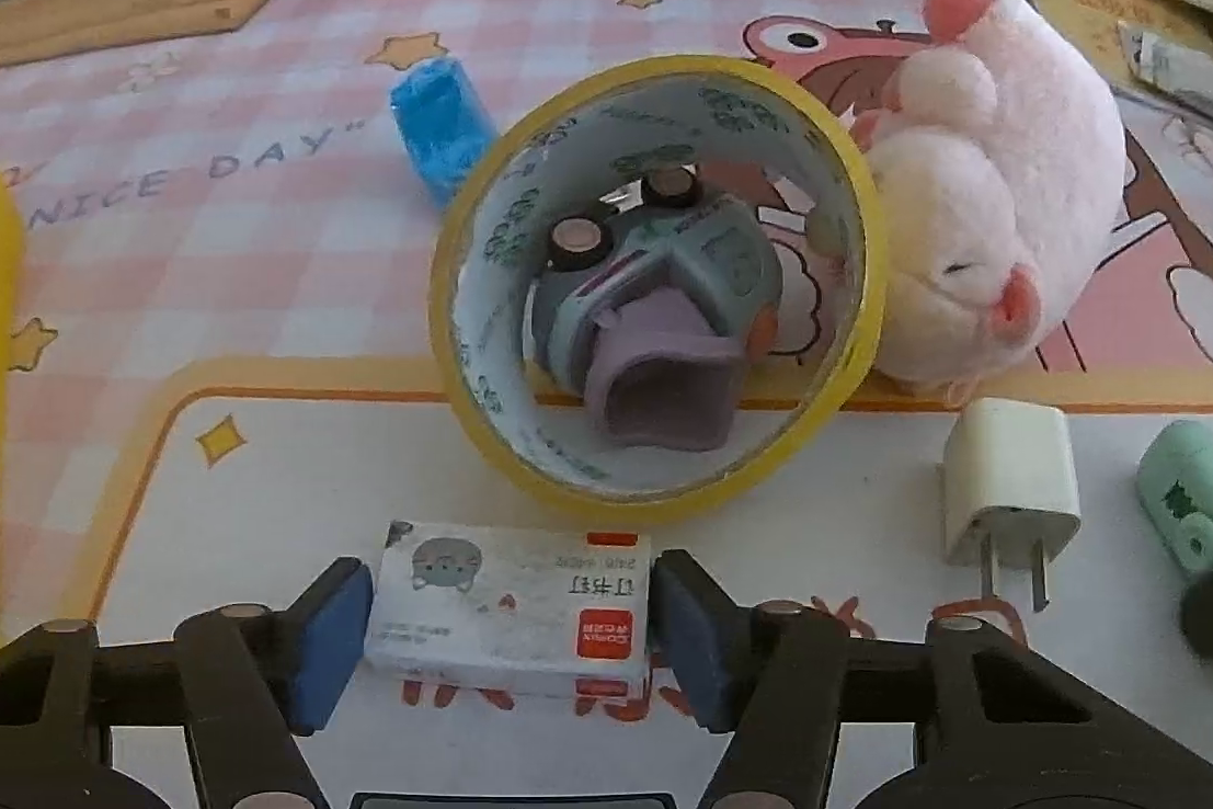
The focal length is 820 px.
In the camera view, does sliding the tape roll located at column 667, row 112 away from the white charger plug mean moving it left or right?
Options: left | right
left
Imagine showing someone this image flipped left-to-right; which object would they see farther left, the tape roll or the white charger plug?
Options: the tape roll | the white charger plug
the white charger plug
